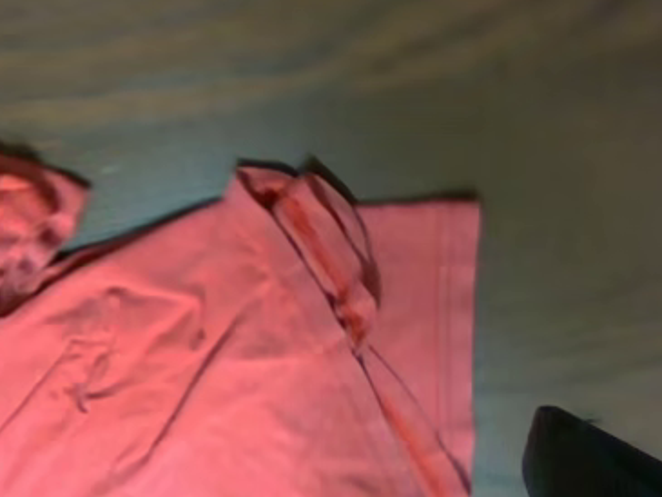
camera range to the spot at pixel (331, 2) ... 11 inches.
the spot at pixel (539, 441) observed depth ... 4 inches.
lens-to-spot at pixel (182, 68) distance ... 11 inches.
less depth (the spot at pixel (51, 142) vs the spot at pixel (205, 463)) ... The spot at pixel (51, 142).
range to the spot at pixel (249, 496) ... 14 inches.
the spot at pixel (479, 490) depth estimate ... 14 inches.
Distance (the spot at pixel (205, 463), the spot at pixel (182, 68)) ... 9 inches.
